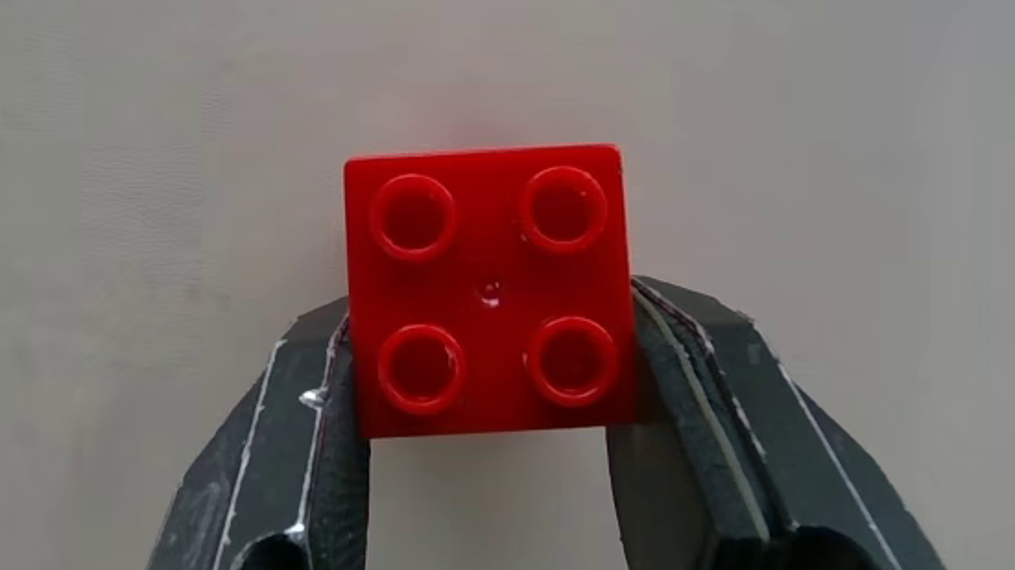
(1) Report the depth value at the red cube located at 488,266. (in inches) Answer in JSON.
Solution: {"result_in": 3.2}
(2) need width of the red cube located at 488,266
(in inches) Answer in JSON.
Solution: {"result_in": 1.2}
